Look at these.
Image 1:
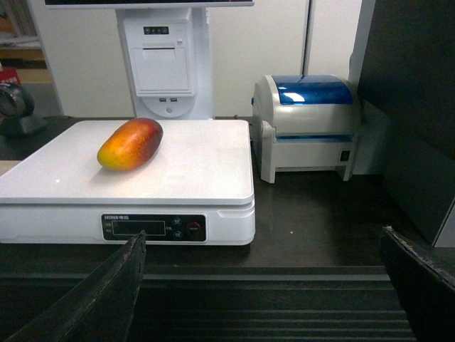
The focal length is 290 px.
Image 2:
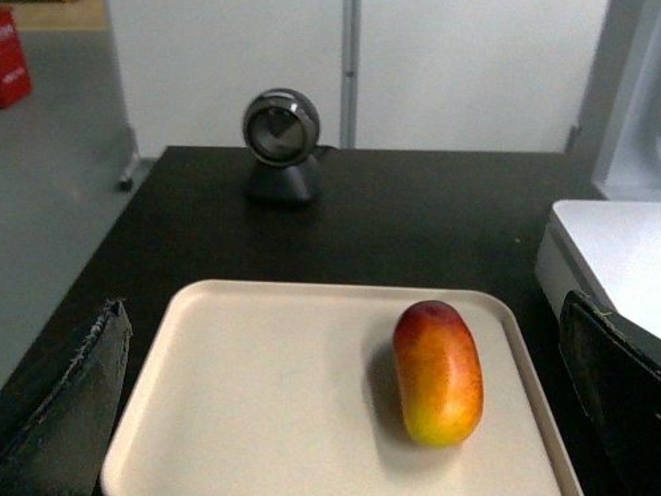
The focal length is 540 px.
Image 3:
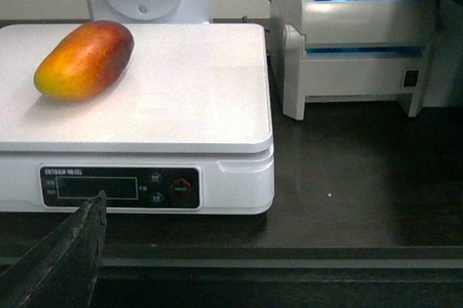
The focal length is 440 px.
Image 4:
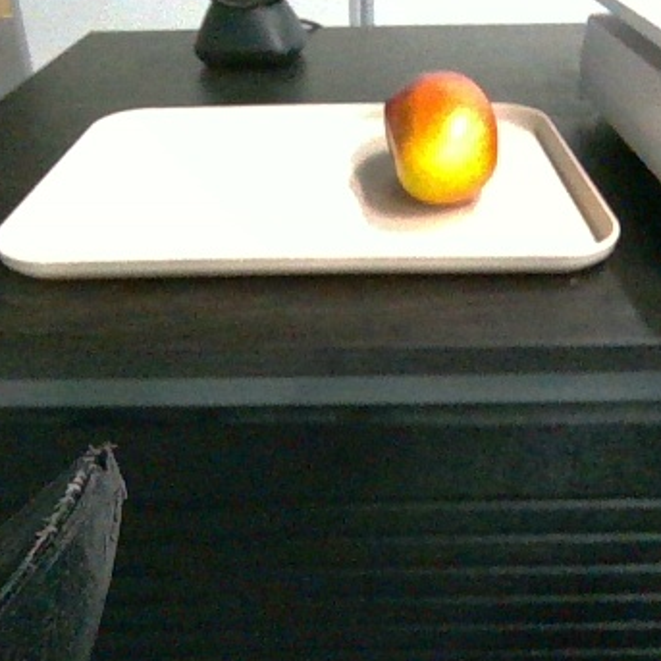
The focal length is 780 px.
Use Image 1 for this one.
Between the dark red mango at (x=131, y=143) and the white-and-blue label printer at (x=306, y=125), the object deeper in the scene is the white-and-blue label printer.
